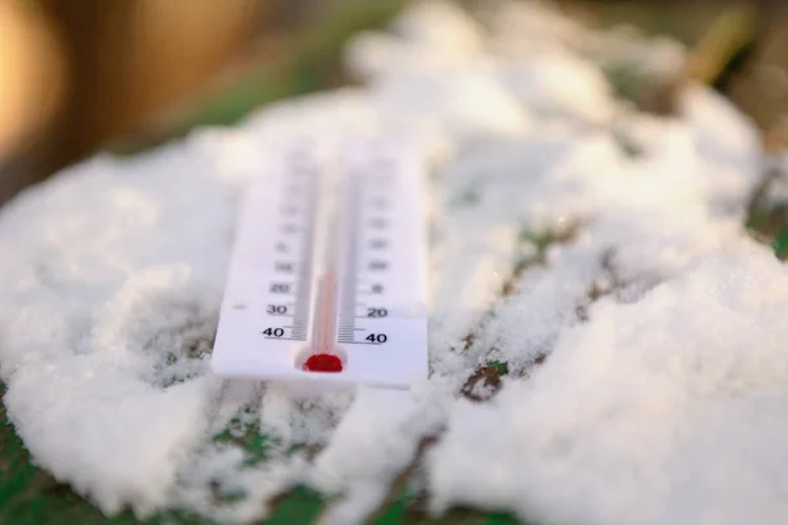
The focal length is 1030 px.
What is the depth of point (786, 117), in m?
0.26
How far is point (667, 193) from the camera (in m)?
0.23
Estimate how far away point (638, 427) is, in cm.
18.1
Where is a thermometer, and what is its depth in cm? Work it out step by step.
Location: (330, 268)
Opposite edges: (296, 381), (372, 137)
Size in the image = sqrt((372 - 296)**2 + (381 - 137)**2) = 256 px
Actual size ~ 5.2 cm
Depth = focal length * actual size / size in the image = 1030 * 5.2 / 256 = 20.9 cm
